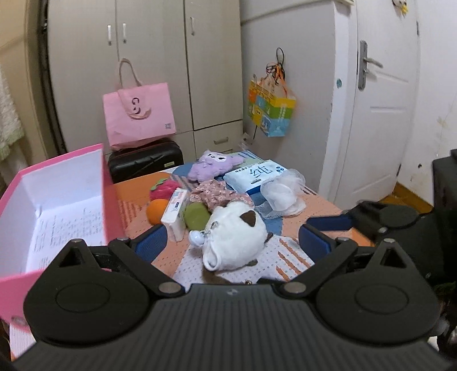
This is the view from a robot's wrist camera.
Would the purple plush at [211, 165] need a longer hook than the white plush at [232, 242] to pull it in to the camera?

yes

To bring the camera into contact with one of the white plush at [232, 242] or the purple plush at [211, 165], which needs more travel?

the purple plush

